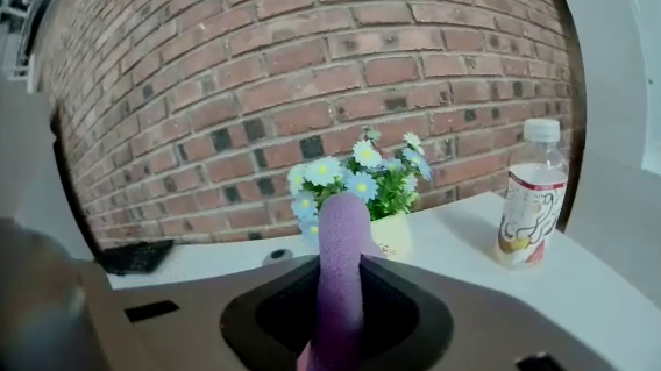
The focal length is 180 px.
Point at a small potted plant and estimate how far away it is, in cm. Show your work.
Pixel: (382, 180)
Opposite edges: (290, 171), (416, 199)
Span in the image = √((416 - 290)² + (199 - 171)²) = 129 px
Real span ≈ 15.9 cm
Depth = focal length × real span / span in the image = 180 × 15.9 / 129 = 22.2 cm
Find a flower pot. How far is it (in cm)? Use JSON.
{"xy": [390, 233], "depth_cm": 22.0}
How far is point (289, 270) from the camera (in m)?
0.08
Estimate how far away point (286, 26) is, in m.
0.27
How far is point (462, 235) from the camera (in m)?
0.25
